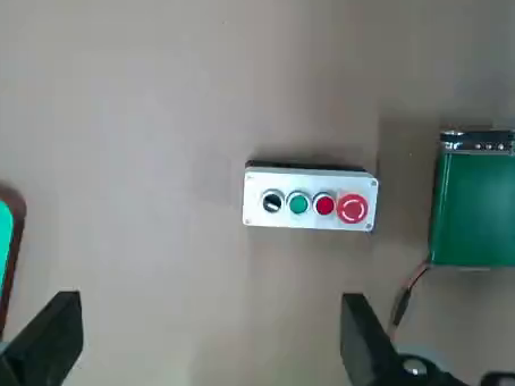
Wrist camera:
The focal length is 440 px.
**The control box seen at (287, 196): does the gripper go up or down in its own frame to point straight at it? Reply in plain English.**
In the tool frame, the vertical direction toward the control box seen at (287, 196) is down.

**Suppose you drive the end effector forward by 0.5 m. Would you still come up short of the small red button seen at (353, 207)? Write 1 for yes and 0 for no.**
0

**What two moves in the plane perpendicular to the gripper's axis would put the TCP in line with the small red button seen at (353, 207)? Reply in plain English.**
In the gripper's frame, pointing the fingers straight at the small red button seen at (353, 207) calls for a shift of 0.145 m right and 0.061 m down.

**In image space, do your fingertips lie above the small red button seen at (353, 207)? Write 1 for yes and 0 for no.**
0.

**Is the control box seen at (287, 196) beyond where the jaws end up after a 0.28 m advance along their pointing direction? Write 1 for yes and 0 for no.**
1

